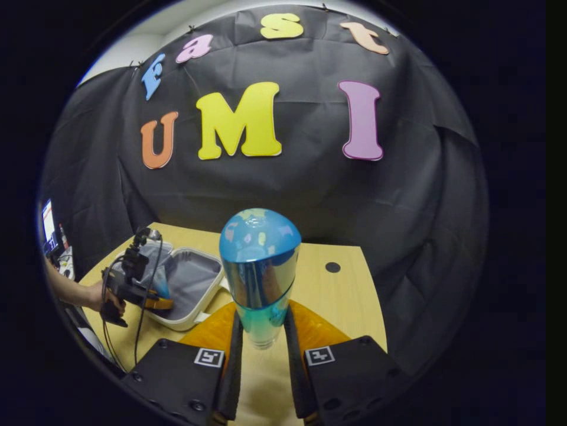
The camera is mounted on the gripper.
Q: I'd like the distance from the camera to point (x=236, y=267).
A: 6.8cm
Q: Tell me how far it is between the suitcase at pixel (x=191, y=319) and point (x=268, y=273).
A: 43.5cm
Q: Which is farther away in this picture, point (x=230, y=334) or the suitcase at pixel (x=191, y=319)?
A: the suitcase at pixel (x=191, y=319)
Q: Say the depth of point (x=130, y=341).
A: 26.2cm
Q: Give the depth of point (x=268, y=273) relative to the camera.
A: 7.0cm
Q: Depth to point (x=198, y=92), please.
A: 64.2cm
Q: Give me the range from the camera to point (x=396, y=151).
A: 61.2cm
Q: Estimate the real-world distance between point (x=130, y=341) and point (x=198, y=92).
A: 106.3cm
